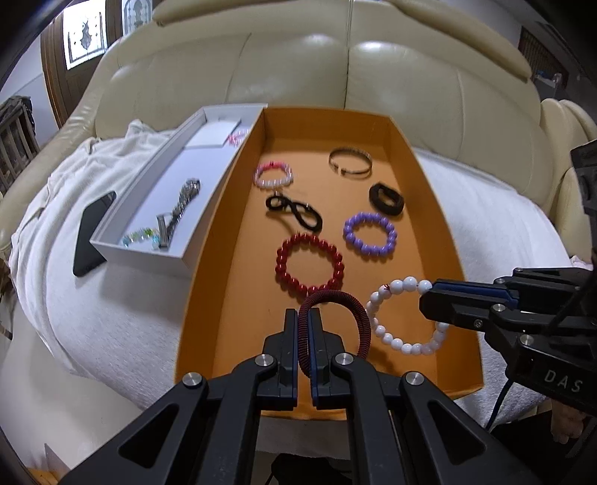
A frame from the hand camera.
Operator: Give me the depth of the spot at [338, 112]. I need it in inches. Tell me briefly.
Robot: Relative to the camera, the spot at [338, 112] sits at a depth of 11.6 inches.
Operator: what is distance of the spot at [272, 414] to the camera
I need it in inches. Tell me briefly.
Robot: The spot at [272, 414] has a depth from the camera of 4.0 inches.
Operator: is the spot at [253, 230] closer than 20 inches to the camera
True or false?
Robot: True.
Operator: Find the depth of the spot at [449, 321]. I need it in inches. Tell me briefly.
Robot: The spot at [449, 321] appears at a camera distance of 4.0 inches.
Operator: depth from camera for the spot at [291, 395]
I need it in inches. Tell me briefly.
Robot: The distance from the camera to the spot at [291, 395] is 2.6 inches.
Operator: Does the spot at [286, 222] appear deeper in the image than the spot at [214, 221]? True or false?
Robot: True.
